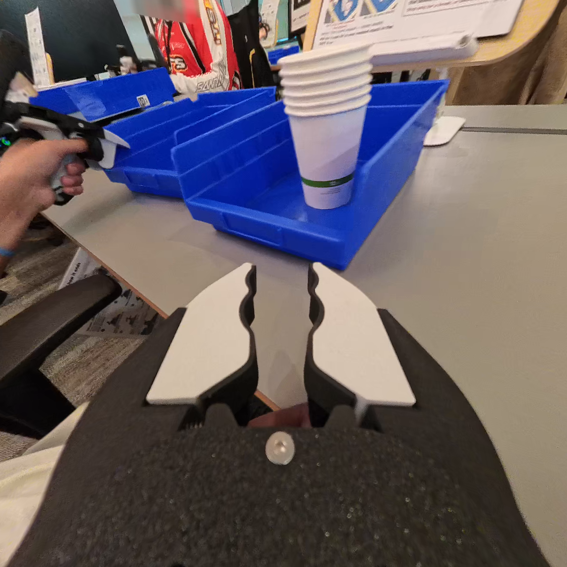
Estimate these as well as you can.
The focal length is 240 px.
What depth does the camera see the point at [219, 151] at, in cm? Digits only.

29.7

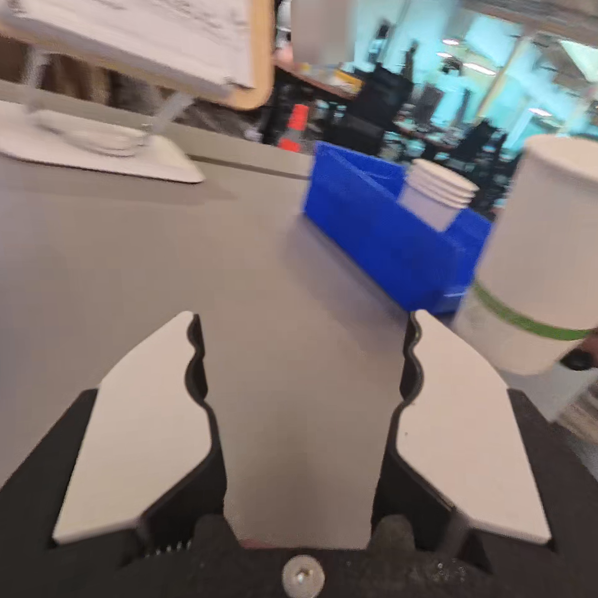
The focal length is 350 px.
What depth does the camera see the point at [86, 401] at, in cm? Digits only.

8.3

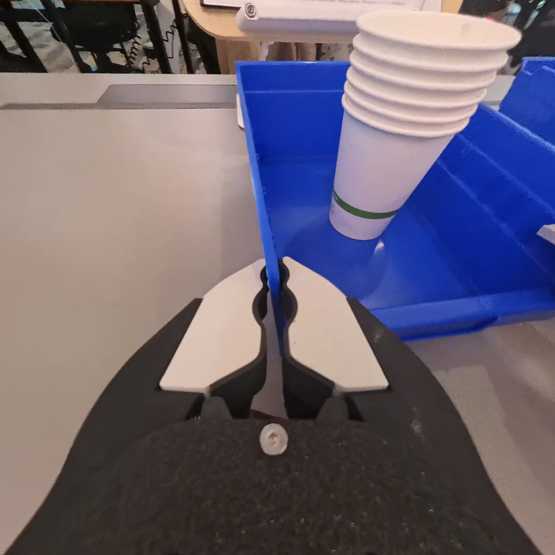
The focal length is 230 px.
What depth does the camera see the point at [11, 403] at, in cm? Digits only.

15.4

